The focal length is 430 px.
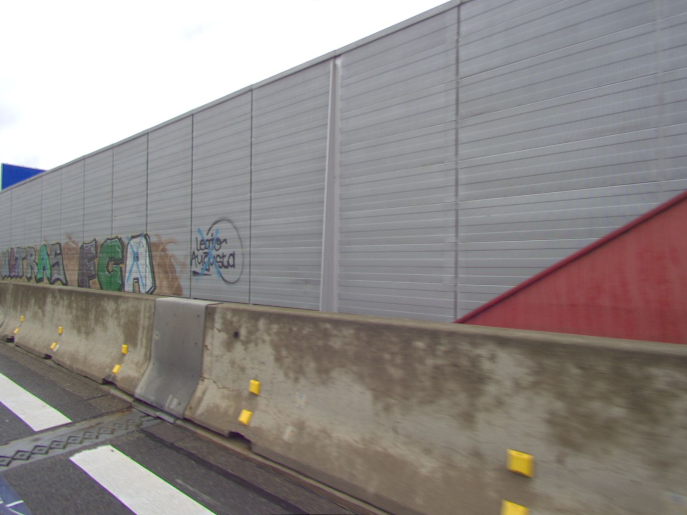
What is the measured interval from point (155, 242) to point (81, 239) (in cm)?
453

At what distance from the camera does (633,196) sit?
4.29m

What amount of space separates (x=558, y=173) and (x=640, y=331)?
7.91ft

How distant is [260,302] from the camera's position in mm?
7568

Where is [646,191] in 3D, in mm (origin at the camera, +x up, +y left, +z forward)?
(606, -2864, 4240)

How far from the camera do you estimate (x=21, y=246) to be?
1669 centimetres

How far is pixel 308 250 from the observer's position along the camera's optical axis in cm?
696

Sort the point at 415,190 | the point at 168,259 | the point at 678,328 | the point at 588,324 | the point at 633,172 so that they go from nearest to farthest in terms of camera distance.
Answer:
the point at 678,328
the point at 588,324
the point at 633,172
the point at 415,190
the point at 168,259

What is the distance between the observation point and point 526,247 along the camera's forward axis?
4888 mm

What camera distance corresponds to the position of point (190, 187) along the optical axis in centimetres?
910

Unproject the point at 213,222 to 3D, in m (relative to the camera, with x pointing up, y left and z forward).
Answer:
(0.69, 2.64, 8.57)

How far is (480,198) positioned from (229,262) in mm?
4899

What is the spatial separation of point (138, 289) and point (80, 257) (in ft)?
12.9

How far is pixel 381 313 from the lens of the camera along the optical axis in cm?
603

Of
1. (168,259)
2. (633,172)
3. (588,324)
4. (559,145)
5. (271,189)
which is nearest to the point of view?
(588,324)

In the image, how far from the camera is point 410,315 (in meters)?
5.72

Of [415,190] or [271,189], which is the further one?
[271,189]

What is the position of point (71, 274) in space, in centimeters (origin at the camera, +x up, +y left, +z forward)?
(-52, 879, 1334)

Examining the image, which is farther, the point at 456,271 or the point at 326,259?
the point at 326,259

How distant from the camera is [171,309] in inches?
375

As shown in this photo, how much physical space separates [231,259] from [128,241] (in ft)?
14.7

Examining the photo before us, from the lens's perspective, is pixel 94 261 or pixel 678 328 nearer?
pixel 678 328

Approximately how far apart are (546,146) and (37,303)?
25.3 ft
